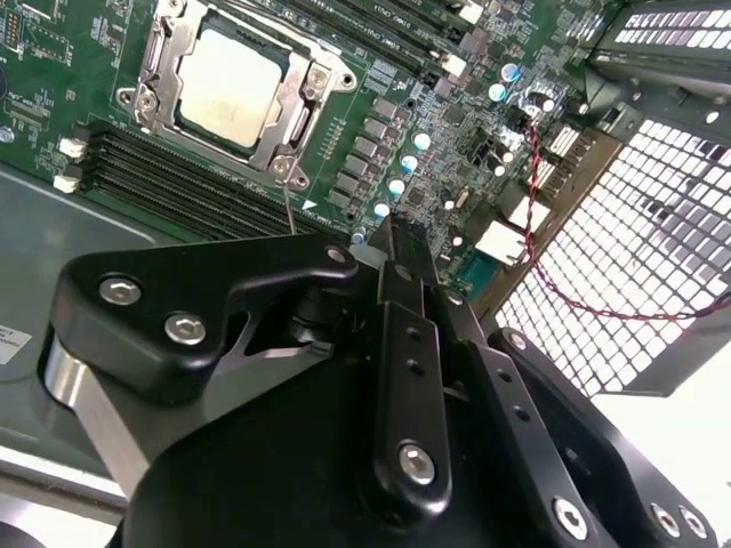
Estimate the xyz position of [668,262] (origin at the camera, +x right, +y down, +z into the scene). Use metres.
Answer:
(0.099, -0.003, 0.145)

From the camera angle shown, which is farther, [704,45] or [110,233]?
[110,233]

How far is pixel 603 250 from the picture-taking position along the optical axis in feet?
0.578

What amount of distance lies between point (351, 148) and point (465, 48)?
7.1 centimetres

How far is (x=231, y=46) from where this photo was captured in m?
0.202

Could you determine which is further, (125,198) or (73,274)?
(125,198)

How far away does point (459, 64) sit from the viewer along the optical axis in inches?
7.60

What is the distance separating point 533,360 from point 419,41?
0.157m

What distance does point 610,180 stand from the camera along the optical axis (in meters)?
0.190

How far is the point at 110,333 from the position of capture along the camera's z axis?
0.069 m

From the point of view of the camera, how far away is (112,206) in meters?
0.247

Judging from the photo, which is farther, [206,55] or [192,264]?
[206,55]

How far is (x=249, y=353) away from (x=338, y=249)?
3.5 cm

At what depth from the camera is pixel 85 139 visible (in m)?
0.213

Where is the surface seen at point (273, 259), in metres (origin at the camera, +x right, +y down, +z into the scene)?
(-0.020, -0.002, 0.102)

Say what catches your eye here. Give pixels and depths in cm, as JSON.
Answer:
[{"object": "lowered cpu cover", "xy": [306, 101], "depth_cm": 21.6}, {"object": "green motherboard", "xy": [457, 148], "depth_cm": 22.9}]

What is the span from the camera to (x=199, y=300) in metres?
0.081

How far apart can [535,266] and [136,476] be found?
0.190 metres
